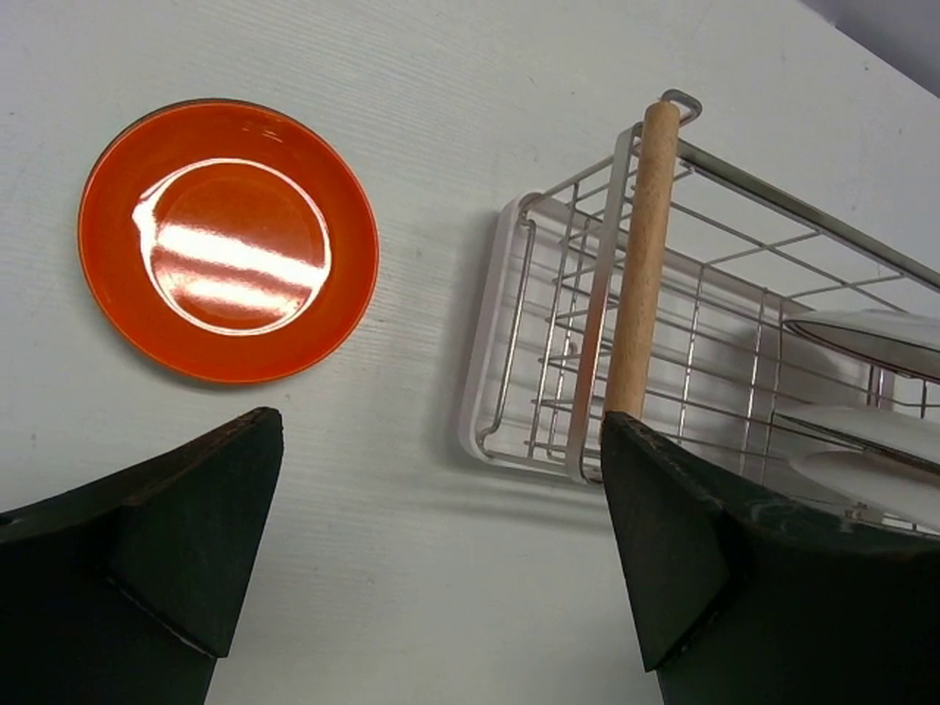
Should the TCP slide left or right to align with the glossy red-orange plate at (229, 241)? left
Sideways adjustment for the white plate at (902, 491)? Give it in inches. right 10.5
gripper axis vs the wooden handle: inside 2 inches? (yes/no) no
Would moving the gripper 2 inches in its pointing direction leave it still before the white plate at (902, 491)? (yes/no) yes
Tell me whether the jaws would still fall short of the glossy red-orange plate at (229, 241) once pushed 3.5 inches along their axis. (yes/no) yes
